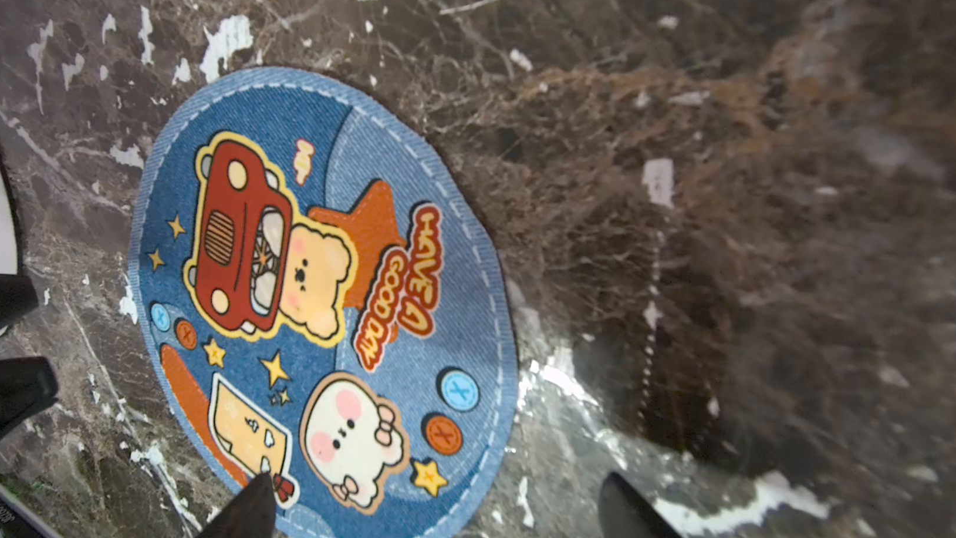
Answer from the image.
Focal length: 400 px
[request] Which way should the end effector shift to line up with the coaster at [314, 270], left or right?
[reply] Going by the photo, left.
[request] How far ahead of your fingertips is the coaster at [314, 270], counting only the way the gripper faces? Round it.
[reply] Something like 0.06 meters.
